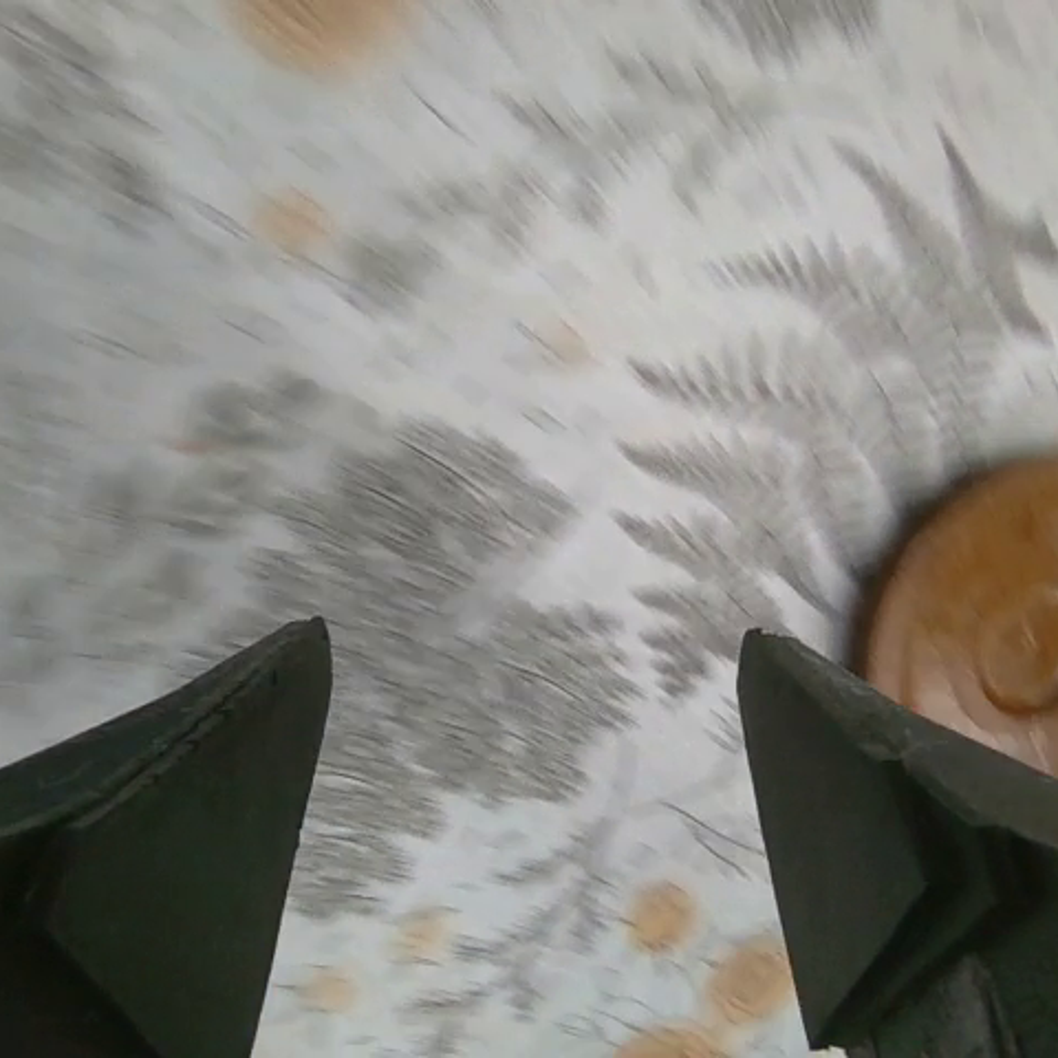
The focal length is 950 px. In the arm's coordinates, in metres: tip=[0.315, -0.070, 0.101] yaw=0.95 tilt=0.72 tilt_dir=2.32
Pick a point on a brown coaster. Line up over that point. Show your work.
Brown coaster: pixel (1045, 618)
Where the gripper would land: (476, 556)
Gap right in the picture ~ 0.158 m
Gap up in the picture ~ -0.021 m
Picture right, in the arm's axes = (cos(yaw), sin(yaw)) = (cos(0.95), sin(0.95)) = (0.582, 0.813)
Picture up, in the arm's axes = (-sin(yaw), cos(yaw)) = (-0.813, 0.582)
Move = gap right * picture right + gap up * picture up = 0.158 * (0.582, 0.813) + (-0.021) * (-0.813, 0.582) = (0.109, 0.116) m
New position = tip + move = (0.315, -0.070) + (0.109, 0.116) = (0.424, 0.046) m
Length of the move = sqrt(0.109**2 + 0.116**2) = 0.159 m
Lined up before moving (within 0.02 m)? 0.159 >= 0.02, so no
